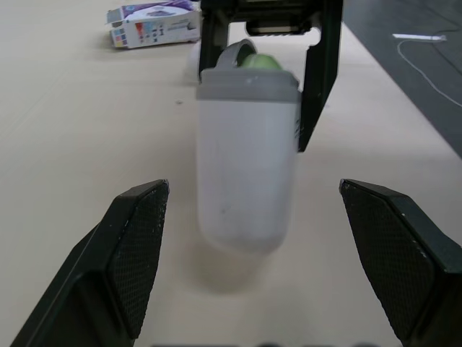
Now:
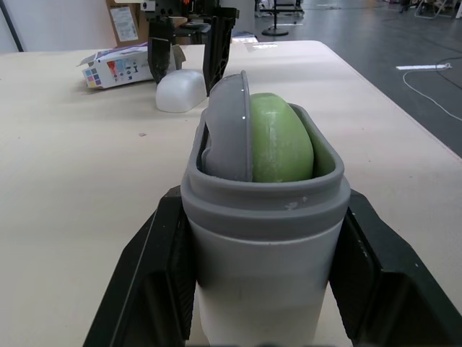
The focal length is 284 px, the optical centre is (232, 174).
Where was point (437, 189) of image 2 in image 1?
[433, 174]
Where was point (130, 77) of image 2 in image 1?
[155, 40]
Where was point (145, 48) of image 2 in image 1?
[171, 10]
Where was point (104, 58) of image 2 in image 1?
[132, 19]
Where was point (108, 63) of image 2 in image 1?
[136, 24]
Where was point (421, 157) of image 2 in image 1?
[422, 145]
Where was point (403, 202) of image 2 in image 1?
[407, 183]
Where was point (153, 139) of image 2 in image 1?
[191, 110]
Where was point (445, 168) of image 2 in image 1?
[440, 156]
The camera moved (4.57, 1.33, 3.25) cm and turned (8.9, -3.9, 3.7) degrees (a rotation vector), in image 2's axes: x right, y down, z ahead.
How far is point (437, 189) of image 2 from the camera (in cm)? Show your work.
Match in image 1: (433, 174)
Lens distortion: small
With the camera's turn undone = (433, 174) rotated by (-8.9, 3.9, -3.7) degrees = (467, 205)
Disparity in x = 467 - 437 = 30 px
Pixels from centre = 467 - 232 = 235 px
Depth = (focal length * move right - pixels from centre * move ahead) / disparity = (284 * 4.57 - 235 * 3.25) / 30 = (1297.88 - 763.75) / 30 = 534.13 / 30 = 17.8 cm
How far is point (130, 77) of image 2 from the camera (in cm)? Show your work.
Match in image 1: (155, 40)
Lens distortion: small
With the camera's turn undone = (155, 40) rotated by (-8.9, 3.9, -3.7) degrees = (173, 96)
Disparity in x = 173 - 130 = 43 px
Pixels from centre = 173 - 232 = -59 px
Depth = (focal length * move right - pixels from centre * move ahead) / disparity = (284 * 4.57 - (-59) * 3.25) / 43 = (1297.88 - (-191.75)) / 43 = 1489.63 / 43 = 34.6 cm
